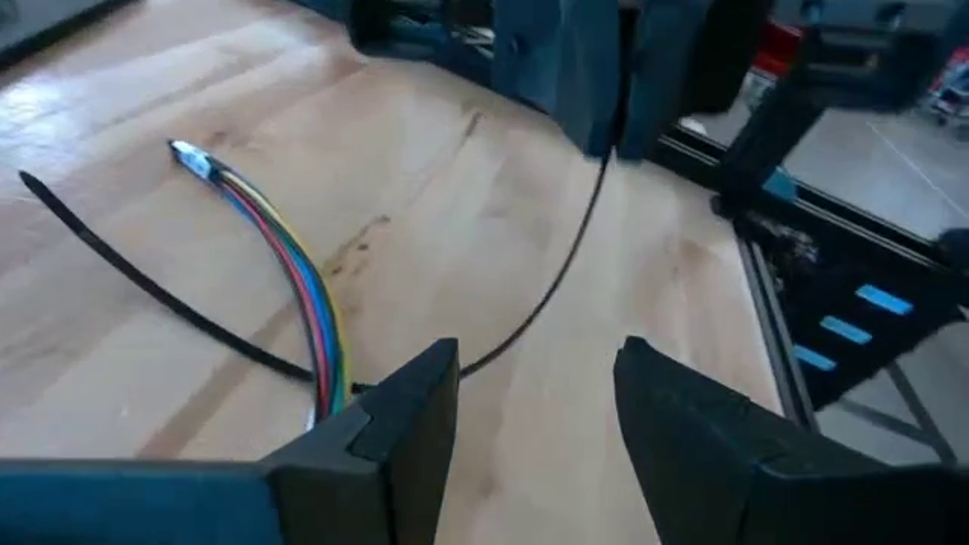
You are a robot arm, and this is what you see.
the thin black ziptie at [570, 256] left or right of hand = right
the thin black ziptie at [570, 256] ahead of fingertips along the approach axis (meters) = 0.177
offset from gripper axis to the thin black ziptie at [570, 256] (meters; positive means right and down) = (0.037, 0.032)
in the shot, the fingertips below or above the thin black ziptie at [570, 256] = below
